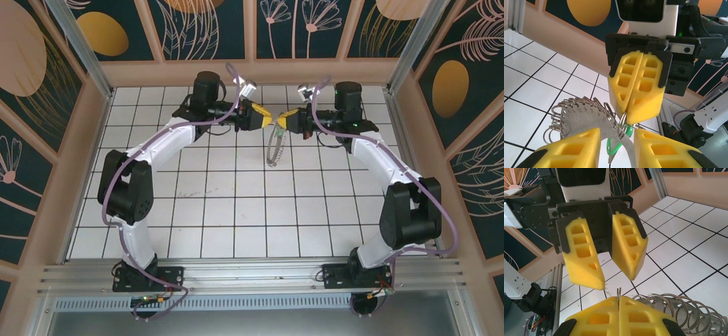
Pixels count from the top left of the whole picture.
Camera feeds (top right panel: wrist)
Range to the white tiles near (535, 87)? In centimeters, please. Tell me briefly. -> The white tiles near (535, 87) sits 40.9 centimeters from the camera.
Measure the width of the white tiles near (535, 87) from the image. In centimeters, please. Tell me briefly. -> To grasp the white tiles near (535, 87), the gripper must open about 9.5 centimeters.
